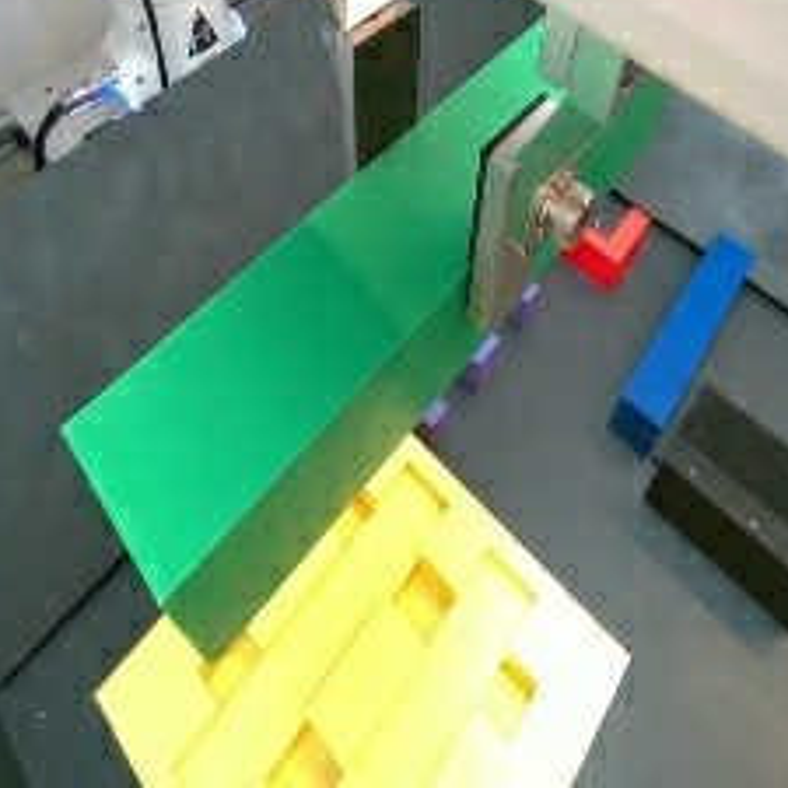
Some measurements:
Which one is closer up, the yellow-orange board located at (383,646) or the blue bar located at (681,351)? The yellow-orange board.
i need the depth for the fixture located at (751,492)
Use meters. 0.436 m.
